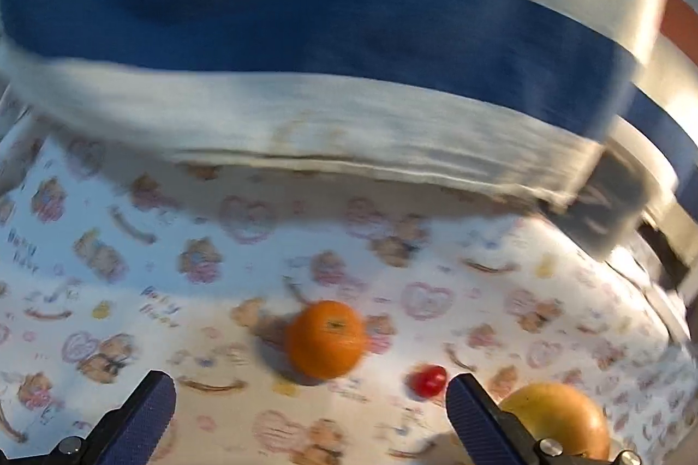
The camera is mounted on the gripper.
Measured horizontally, which side edge of the photo is a shorter distance from the large yellow apple at 554,410: left or right?
=> Right.
Tapping the large yellow apple at 554,410 on its left side as the camera sees it: will that move the large yellow apple at 554,410 away from the red cherry tomato at 429,381?
=> Yes.
